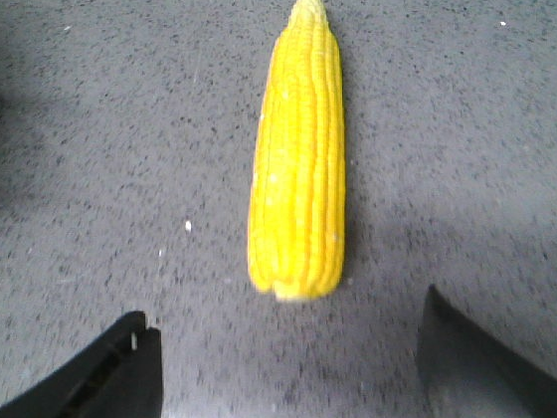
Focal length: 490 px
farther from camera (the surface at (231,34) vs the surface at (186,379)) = the surface at (231,34)
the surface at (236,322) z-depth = 10.9in
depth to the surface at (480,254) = 11.0in
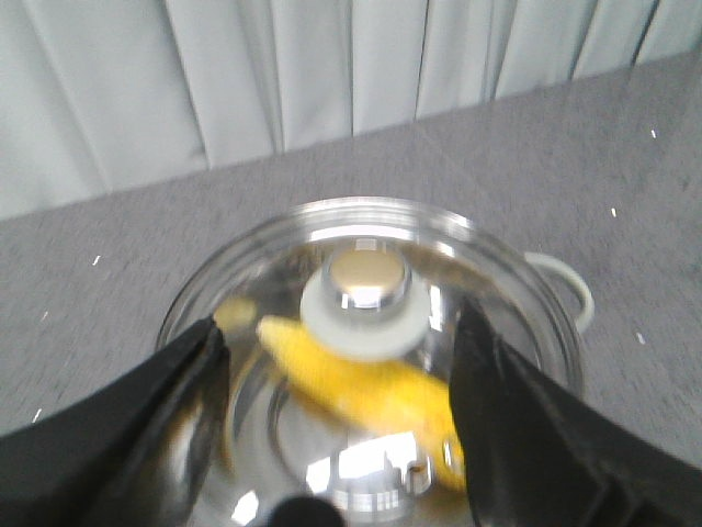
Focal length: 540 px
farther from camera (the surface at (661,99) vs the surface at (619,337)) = the surface at (661,99)
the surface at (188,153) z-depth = 24.7in
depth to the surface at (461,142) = 27.3in
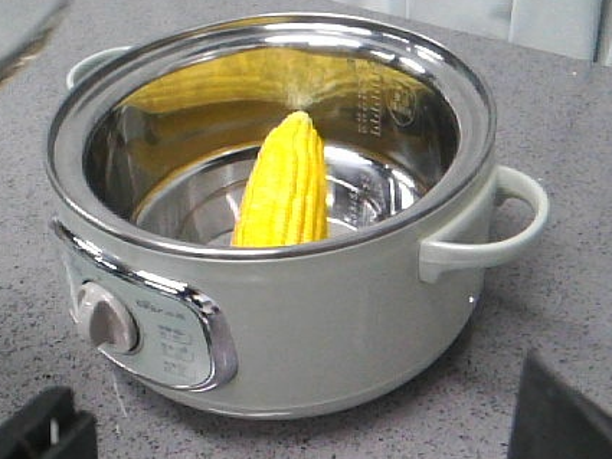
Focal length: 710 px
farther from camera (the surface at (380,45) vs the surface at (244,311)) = the surface at (380,45)
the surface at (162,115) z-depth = 17.8in
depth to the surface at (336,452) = 14.8in
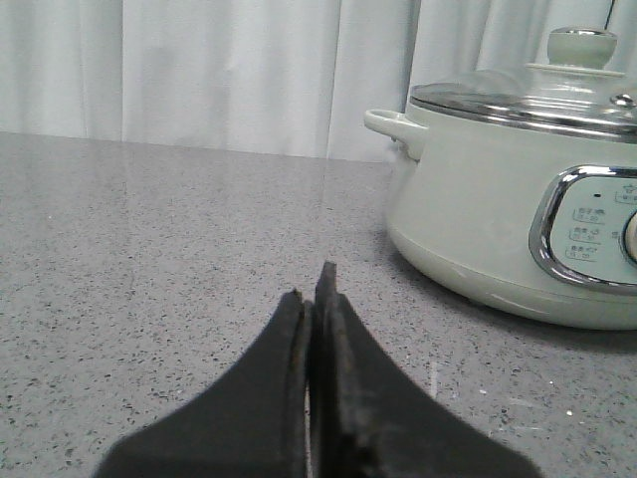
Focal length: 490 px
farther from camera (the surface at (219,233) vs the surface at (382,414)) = the surface at (219,233)
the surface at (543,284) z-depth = 11.8in
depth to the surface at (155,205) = 19.6in
